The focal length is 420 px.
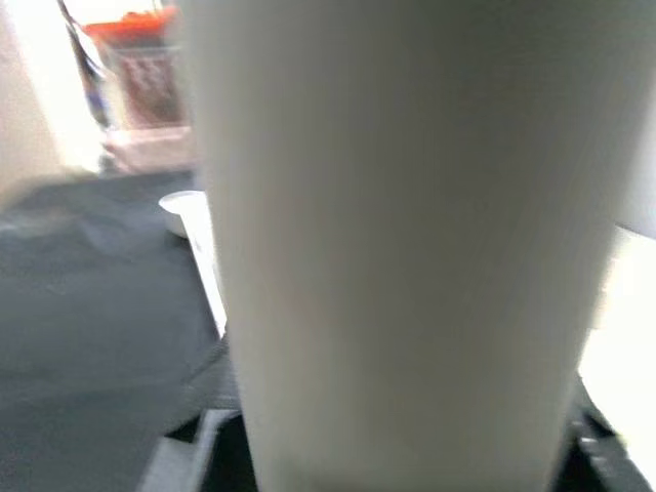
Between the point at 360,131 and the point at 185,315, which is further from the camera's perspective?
the point at 185,315

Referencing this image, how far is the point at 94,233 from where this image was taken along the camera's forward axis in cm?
53.1

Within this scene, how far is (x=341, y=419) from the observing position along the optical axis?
58 mm

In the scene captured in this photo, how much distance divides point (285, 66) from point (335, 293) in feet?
0.08

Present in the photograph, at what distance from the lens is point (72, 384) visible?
29.8cm

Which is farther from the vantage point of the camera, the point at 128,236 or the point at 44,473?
the point at 128,236

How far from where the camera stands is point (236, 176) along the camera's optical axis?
4.9 centimetres

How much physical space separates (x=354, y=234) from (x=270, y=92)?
17 millimetres

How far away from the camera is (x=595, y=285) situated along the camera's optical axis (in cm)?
5.2

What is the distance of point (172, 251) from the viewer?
46.8cm

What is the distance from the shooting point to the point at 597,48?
3.9 cm

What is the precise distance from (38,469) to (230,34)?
0.29m

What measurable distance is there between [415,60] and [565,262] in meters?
0.03

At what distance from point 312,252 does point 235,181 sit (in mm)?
12

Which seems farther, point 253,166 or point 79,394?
point 79,394

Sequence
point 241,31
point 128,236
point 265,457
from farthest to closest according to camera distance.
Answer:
point 128,236 → point 265,457 → point 241,31

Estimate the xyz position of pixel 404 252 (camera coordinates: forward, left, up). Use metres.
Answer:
(0.047, -0.009, -0.001)

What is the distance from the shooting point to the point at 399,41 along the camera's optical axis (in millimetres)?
39

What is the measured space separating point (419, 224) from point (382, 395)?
0.080 ft

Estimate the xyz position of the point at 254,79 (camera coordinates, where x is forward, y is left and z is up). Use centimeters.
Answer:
(4.3, 0.8, 1.7)

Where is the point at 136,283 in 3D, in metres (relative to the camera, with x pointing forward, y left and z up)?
(0.413, 0.191, -0.041)

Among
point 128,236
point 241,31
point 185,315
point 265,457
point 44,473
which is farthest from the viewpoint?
point 128,236

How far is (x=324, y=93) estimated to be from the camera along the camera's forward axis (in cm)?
4.1
